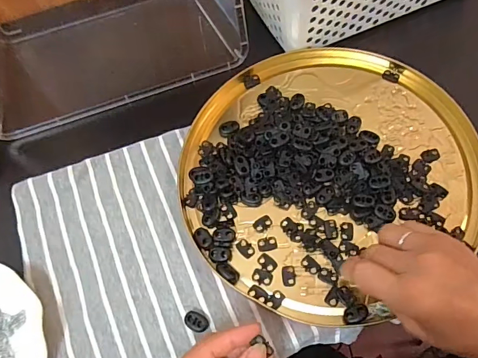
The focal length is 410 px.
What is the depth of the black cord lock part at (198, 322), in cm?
35.7
